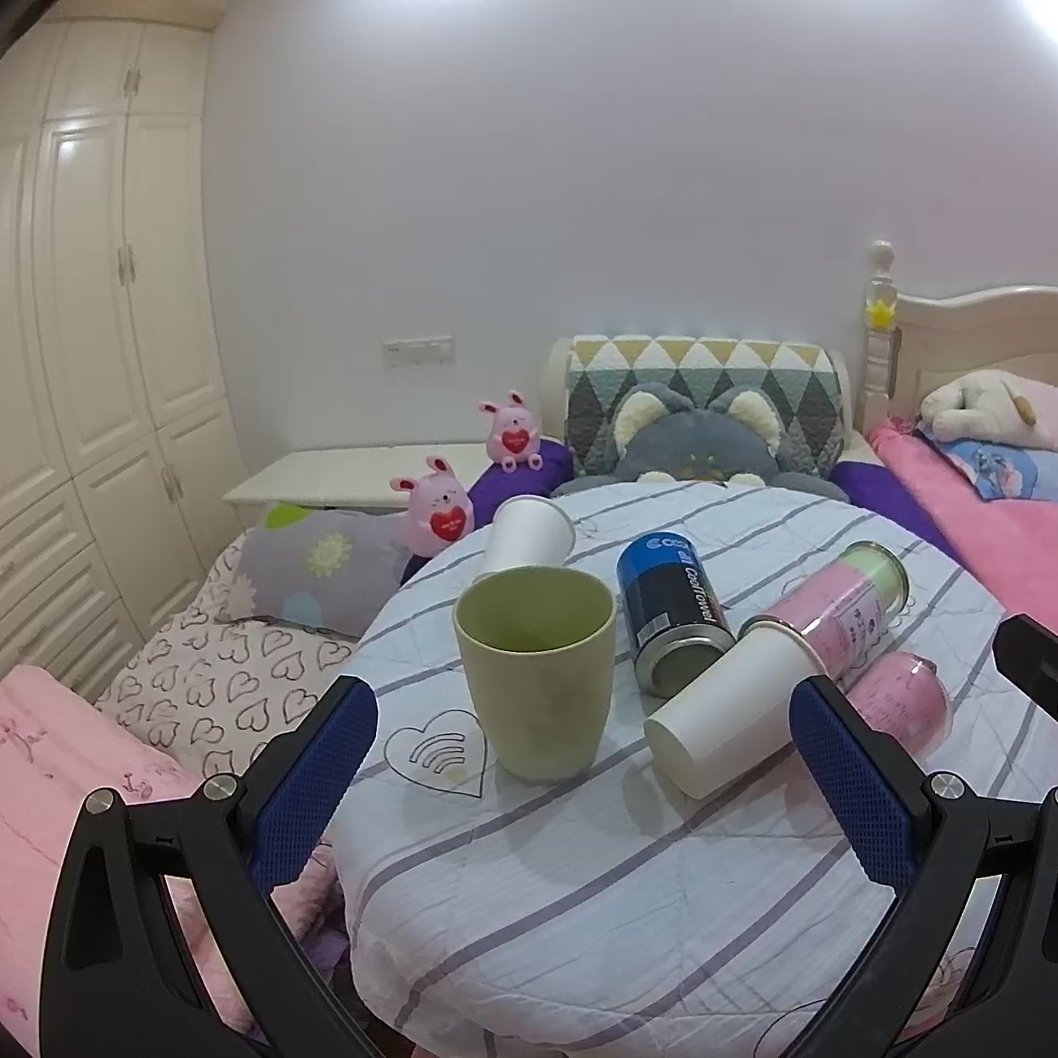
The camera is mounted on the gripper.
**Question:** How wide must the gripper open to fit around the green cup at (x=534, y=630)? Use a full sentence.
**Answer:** The true width of the green cup at (x=534, y=630) is 0.070 meters.

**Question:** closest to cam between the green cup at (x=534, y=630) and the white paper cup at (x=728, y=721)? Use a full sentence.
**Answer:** Comparing the green cup at (x=534, y=630) and the white paper cup at (x=728, y=721), the smaller distance from the camera belongs to the white paper cup.

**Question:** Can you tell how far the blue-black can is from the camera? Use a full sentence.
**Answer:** In camera coordinates, the blue-black can has a depth of 0.286 meters.

